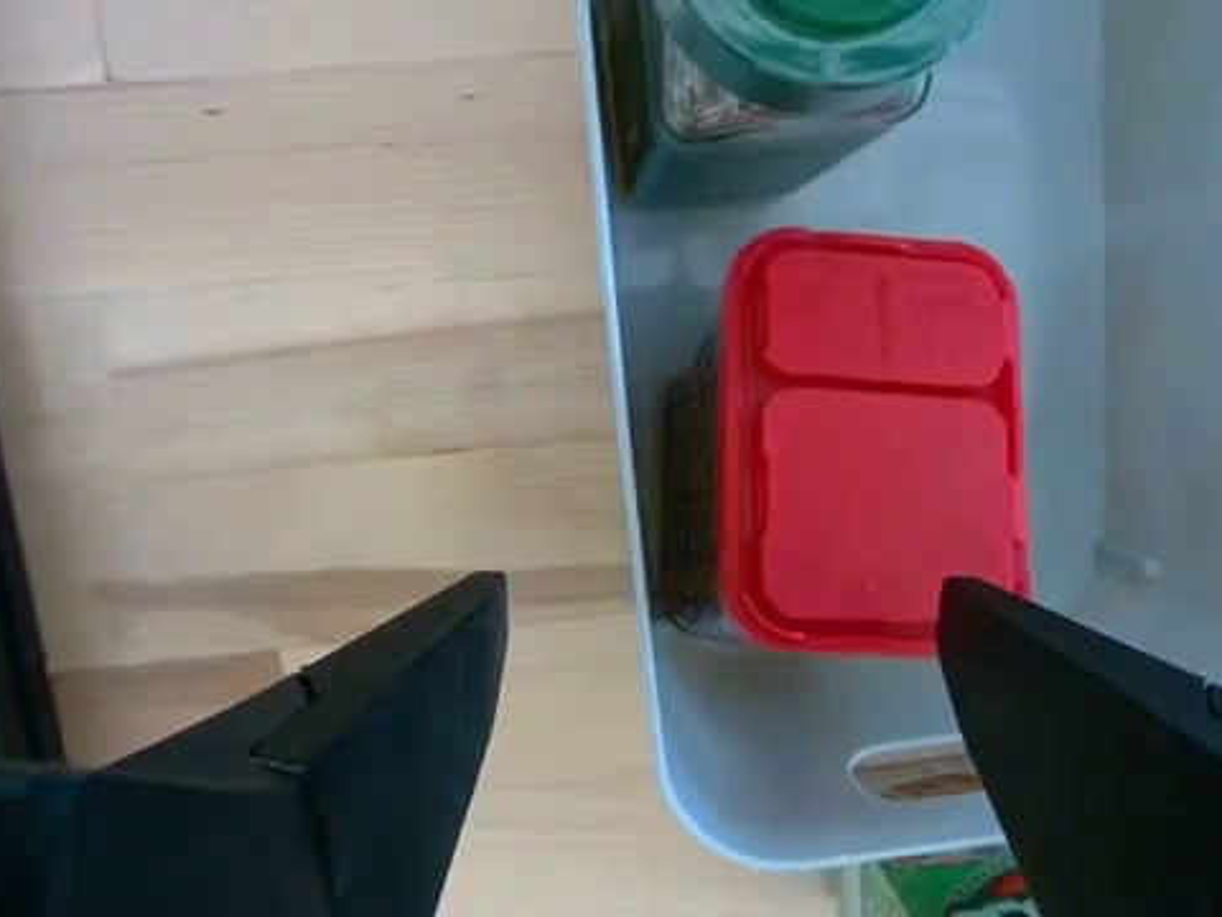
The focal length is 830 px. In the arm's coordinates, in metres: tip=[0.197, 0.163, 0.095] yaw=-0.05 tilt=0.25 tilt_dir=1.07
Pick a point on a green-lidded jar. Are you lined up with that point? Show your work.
Green-lidded jar: pixel (803, 52)
Going straight down, the gripper lands at: (696, 575)
Error right in the picture: about 0.009 m
Error up in the picture: about 0.069 m
Picture right, in the arm's axes = (cos(yaw), sin(yaw)) = (cos(-0.05), sin(-0.05)) = (0.999, -0.050)
Picture up, in the arm's axes = (-sin(yaw), cos(yaw)) = (0.050, 0.999)
Move = error right * picture right + error up * picture up = 0.009 * (0.999, -0.050) + 0.069 * (0.050, 0.999) = (0.012, 0.068) m
Target = tip + move = (0.197, 0.163) + (0.012, 0.068) = (0.209, 0.231) m
Distance to move = sqrt(0.012^2 + 0.068^2) = 0.069 m
Lined up (within 0.02 m)? 0.069 >= 0.02, so no
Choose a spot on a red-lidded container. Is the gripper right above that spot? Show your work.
Red-lidded container: pixel (871, 436)
Going straight down, the gripper lands at: (696, 575)
Error right in the picture: about 0.028 m
Error up in the picture: about 0.021 m
Picture right, in the arm's axes = (cos(yaw), sin(yaw)) = (cos(-0.05), sin(-0.05)) = (0.999, -0.050)
Picture up, in the arm's axes = (-sin(yaw), cos(yaw)) = (0.050, 0.999)
Move = error right * picture right + error up * picture up = 0.028 * (0.999, -0.050) + 0.021 * (0.050, 0.999) = (0.029, 0.020) m
Target = tip + move = (0.197, 0.163) + (0.029, 0.020) = (0.226, 0.183) m
Distance to move = sqrt(0.029^2 + 0.020^2) = 0.035 m
Lined up (within 0.02 m)? 0.035 >= 0.02, so no
